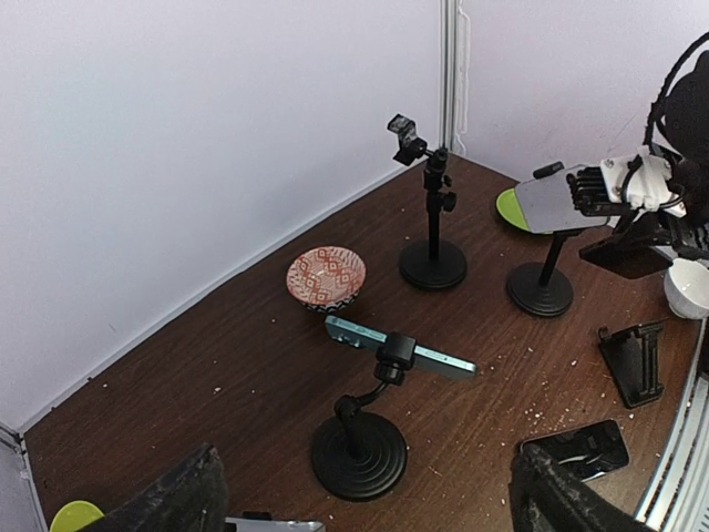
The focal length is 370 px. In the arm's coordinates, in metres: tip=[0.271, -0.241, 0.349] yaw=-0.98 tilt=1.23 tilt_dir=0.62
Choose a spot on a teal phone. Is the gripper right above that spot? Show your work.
Teal phone: pixel (361, 334)
Going straight down, the gripper lands: below the image
Offset right in the image ≈ -0.018 m
Offset up in the image ≈ 0.169 m
Image right, in the arm's axes = (cos(yaw), sin(yaw)) = (cos(-0.98), sin(-0.98)) = (0.557, -0.830)
Image up, in the arm's axes = (-sin(yaw), cos(yaw)) = (0.830, 0.557)
Move = offset right × image right + offset up × image up = -0.018 × (0.557, -0.830) + 0.169 × (0.830, 0.557) = (0.130, 0.109) m
Target = tip + move = (0.271, -0.241) + (0.130, 0.109) = (0.401, -0.132) m
Length of the move = √(0.130² + 0.109²) = 0.170 m
Lined up (within 0.02 m)? 0.170 ≥ 0.02, so no
